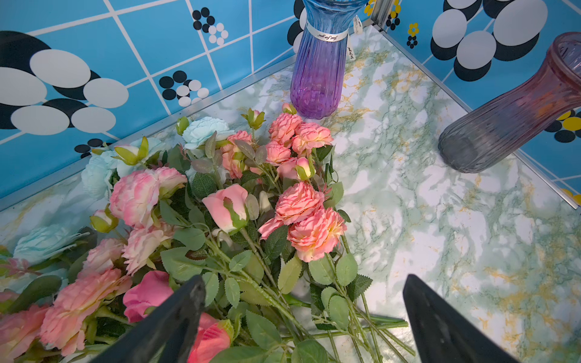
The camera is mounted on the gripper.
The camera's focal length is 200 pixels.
To point straight at the vase at pixel (319, 66), the robot's hand shifts in its camera picture up.
The TCP must translate sideways to align with the vase at pixel (319, 66), by 3 centimetres to the right.
In the gripper's forward direction, the gap from the tips to the vase at pixel (319, 66) measures 30 centimetres.
